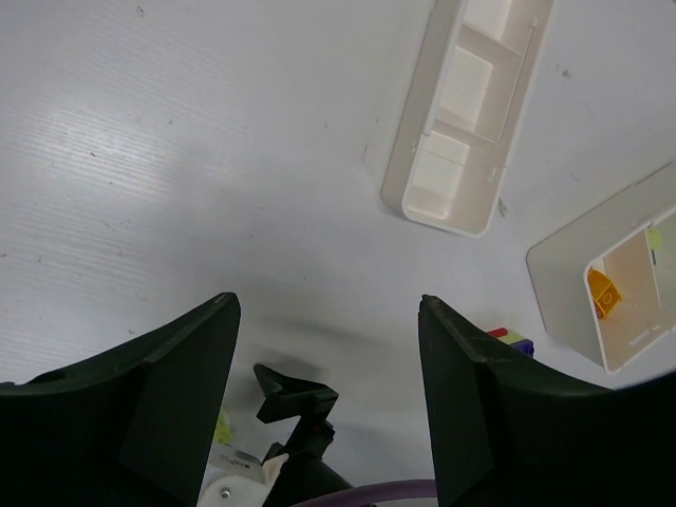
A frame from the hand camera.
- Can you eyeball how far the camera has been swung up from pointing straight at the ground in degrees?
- approx. 23 deg
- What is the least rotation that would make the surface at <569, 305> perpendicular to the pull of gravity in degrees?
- approx. 83 deg
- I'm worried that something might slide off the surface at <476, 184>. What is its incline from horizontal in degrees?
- approx. 87 deg
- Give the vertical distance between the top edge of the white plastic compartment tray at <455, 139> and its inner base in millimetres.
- approx. 56 mm
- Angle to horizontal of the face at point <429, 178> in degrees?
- approx. 2 deg
